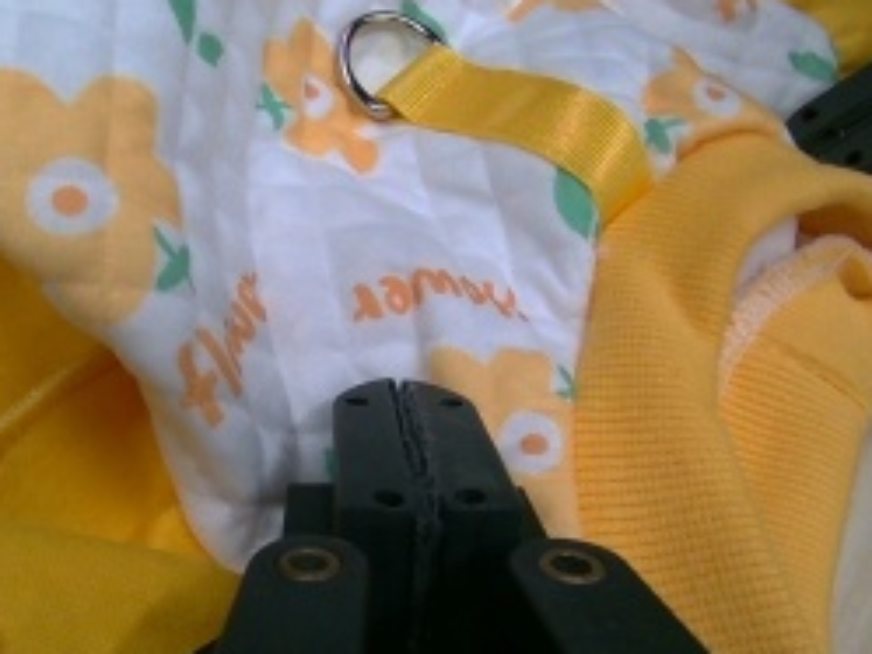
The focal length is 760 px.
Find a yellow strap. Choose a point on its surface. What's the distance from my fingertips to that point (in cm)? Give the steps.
Where the fingertips would meet: pixel (397, 459), depth ~ 11.4 cm
Yellow strap: pixel (516, 106), depth ~ 12.4 cm
Ahead = object depth - fingertip depth = 12.4 - 11.4 = 1.0 cm
Right of the fingertips ~ 2.0 cm
Down from the fingertips ~ -5.7 cm
Distance = sqrt(ahead**2 + right**2 + down**2) = sqrt(1.0**2 + 2.0**2 + (-5.7)**2) = 6.1 cm
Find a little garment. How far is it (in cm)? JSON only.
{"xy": [225, 250], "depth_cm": 9.7}
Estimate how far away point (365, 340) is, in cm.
10.0
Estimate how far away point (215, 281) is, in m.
0.089
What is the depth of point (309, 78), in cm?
13.1
